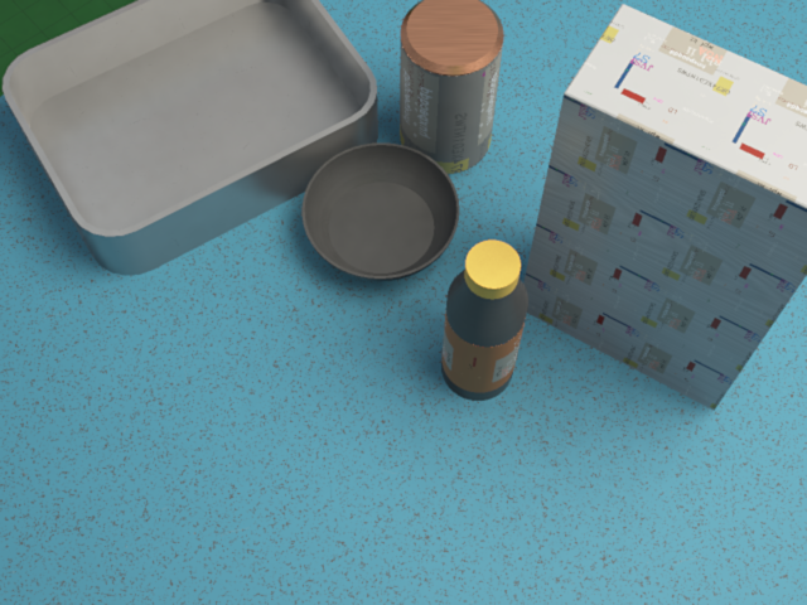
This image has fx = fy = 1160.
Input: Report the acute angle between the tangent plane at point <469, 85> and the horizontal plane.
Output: 90 degrees
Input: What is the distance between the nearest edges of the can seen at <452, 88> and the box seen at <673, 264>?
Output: 8.2 cm
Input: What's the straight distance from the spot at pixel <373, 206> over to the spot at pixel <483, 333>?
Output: 18.4 cm
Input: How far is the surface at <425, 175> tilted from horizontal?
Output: 58 degrees
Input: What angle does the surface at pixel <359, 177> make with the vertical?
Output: 42 degrees
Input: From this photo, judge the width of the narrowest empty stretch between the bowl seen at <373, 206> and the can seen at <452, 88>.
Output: 0.4 cm
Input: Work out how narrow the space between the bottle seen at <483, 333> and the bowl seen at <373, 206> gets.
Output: 4.4 cm
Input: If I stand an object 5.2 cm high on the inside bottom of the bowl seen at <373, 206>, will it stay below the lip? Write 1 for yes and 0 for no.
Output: 0
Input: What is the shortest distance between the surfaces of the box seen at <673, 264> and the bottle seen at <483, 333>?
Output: 2.8 cm
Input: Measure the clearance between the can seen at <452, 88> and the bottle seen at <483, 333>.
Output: 12.5 cm
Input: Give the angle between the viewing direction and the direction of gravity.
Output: 26 degrees
